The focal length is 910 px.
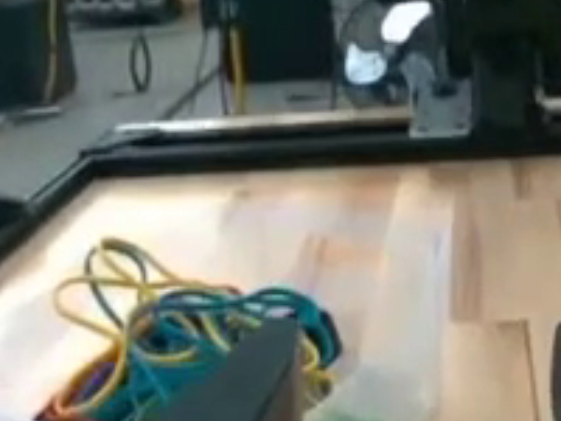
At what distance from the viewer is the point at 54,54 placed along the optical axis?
3612mm

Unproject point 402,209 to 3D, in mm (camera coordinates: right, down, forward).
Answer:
(68, -1, 498)

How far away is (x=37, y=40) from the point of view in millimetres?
3566

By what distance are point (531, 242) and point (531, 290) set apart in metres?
0.04

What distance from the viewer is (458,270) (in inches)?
16.88

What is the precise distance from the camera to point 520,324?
0.38 meters

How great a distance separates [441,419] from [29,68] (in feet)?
11.37

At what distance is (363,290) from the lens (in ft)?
1.39

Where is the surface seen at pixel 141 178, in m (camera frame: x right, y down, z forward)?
(-0.090, -0.021, 0.602)

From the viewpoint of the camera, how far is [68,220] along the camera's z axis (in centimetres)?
56.0

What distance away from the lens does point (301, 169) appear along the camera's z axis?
612mm

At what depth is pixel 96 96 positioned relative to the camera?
3370 millimetres

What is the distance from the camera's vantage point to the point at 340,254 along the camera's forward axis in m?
0.46

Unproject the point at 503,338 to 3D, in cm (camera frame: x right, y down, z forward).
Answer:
(9.3, 5.3, 37.2)
